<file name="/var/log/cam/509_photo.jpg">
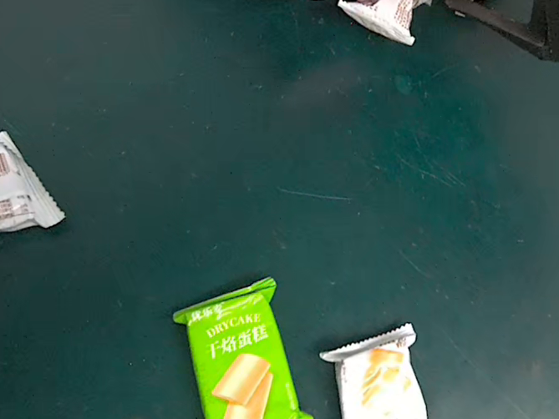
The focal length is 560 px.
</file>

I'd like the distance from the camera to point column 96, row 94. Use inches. 14.3 inches
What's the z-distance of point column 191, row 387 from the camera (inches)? 12.3 inches
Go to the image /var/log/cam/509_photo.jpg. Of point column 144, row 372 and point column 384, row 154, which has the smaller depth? point column 144, row 372
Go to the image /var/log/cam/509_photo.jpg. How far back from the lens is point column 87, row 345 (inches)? 12.5 inches
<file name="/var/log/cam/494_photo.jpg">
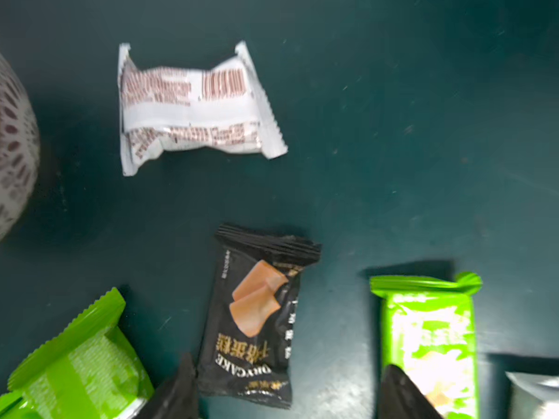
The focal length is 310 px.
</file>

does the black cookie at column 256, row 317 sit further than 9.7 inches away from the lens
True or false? false
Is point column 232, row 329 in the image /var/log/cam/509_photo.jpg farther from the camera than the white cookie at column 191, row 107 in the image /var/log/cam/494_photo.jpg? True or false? true
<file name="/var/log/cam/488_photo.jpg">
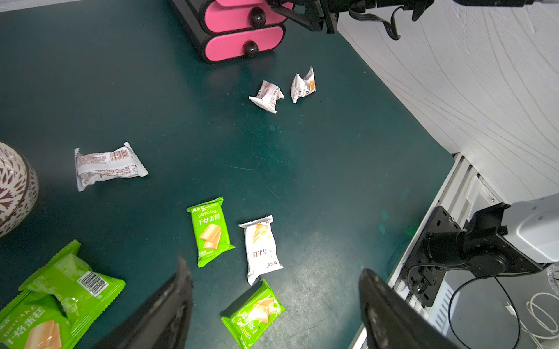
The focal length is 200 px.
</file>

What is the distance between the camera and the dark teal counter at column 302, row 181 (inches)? 14.3 inches
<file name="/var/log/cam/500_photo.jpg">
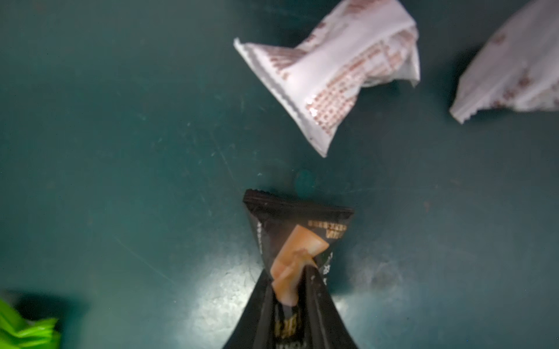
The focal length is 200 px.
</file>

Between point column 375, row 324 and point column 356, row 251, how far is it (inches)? 1.6 inches
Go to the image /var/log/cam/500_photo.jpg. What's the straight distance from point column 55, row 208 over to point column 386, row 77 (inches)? 8.1 inches
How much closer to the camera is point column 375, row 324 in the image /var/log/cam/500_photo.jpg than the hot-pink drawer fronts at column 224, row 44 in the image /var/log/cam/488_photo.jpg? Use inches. 9.7 inches
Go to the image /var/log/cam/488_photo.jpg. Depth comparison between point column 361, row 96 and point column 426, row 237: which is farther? point column 361, row 96
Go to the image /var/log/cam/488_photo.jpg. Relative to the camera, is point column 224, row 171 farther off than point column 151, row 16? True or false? false
